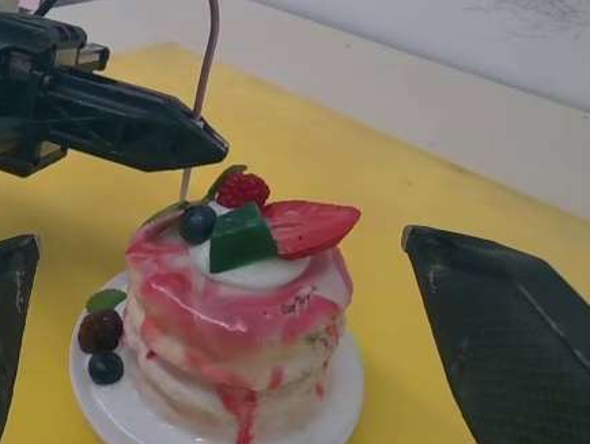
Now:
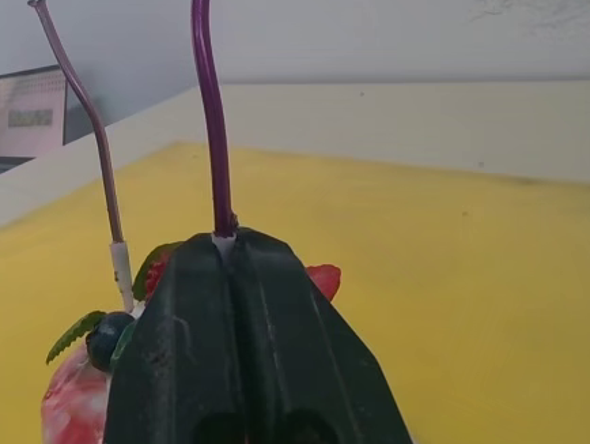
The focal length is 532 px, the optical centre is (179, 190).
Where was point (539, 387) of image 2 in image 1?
hidden
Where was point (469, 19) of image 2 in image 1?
[461, 8]
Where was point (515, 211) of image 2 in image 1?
[449, 194]
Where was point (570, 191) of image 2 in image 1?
[492, 189]
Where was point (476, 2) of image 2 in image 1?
out of view
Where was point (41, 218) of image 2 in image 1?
hidden
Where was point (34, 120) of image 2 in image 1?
out of view
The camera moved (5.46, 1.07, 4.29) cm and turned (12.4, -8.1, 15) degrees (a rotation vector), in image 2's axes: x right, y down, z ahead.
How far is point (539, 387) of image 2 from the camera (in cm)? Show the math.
Same point in image 1: hidden, so can't triangulate
Estimated depth ≈ 18.3 cm
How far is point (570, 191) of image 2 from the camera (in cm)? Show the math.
Same point in image 1: (492, 189)
Lens distortion: too large to triangulate
Estimated depth ≈ 29.5 cm
